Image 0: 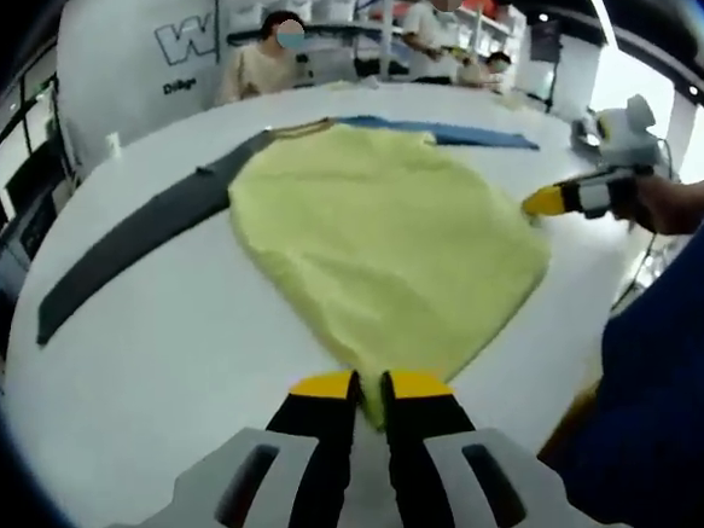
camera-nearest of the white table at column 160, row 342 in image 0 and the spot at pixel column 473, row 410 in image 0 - The spot at pixel column 473, row 410 in image 0.
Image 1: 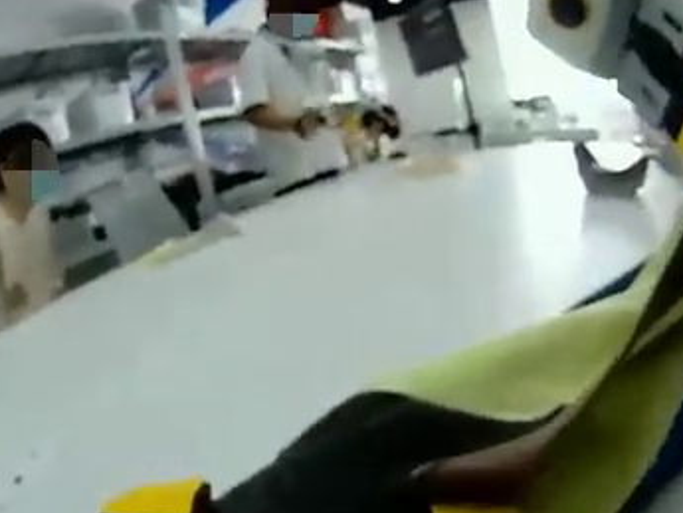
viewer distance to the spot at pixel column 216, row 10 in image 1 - 328.5cm.
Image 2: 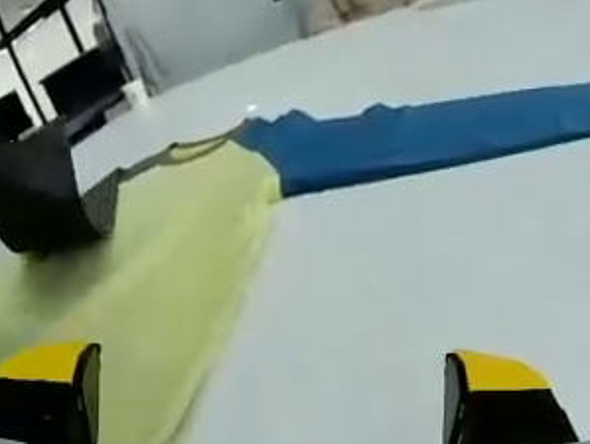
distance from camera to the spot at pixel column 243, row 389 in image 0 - 14.8cm.
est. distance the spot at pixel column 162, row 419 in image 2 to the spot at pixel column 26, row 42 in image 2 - 474.9cm.
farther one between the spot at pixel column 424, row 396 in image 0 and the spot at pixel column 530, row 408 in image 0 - The spot at pixel column 530, row 408 in image 0.
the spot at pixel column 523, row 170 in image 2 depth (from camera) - 22.9cm.
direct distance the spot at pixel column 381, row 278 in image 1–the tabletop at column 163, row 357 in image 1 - 27.4cm.
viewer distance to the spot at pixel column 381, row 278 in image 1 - 52.1cm.
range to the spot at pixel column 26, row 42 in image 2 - 347.8cm.
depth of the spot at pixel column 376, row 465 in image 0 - 11.1cm.
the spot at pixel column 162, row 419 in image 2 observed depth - 16.8cm.
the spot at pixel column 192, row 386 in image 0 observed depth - 14.5cm.
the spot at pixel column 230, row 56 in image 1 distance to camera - 304.8cm.
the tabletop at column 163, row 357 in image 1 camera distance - 42.0cm.
